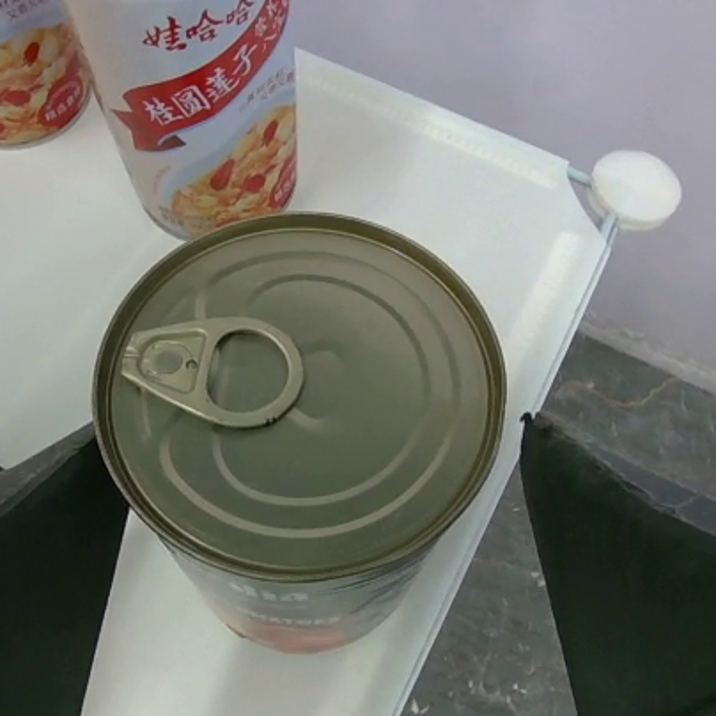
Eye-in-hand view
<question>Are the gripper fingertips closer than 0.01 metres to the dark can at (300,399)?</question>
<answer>no</answer>
